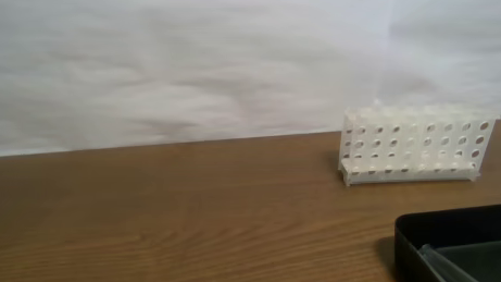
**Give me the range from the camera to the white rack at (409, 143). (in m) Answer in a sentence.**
In camera coordinates, the white rack at (409, 143) has a depth of 0.45 metres.

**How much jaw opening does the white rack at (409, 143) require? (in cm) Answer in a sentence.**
The estimated width of the white rack at (409, 143) is 10 centimetres.

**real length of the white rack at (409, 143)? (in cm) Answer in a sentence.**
The longest side of the white rack at (409, 143) is approximately 19 centimetres.

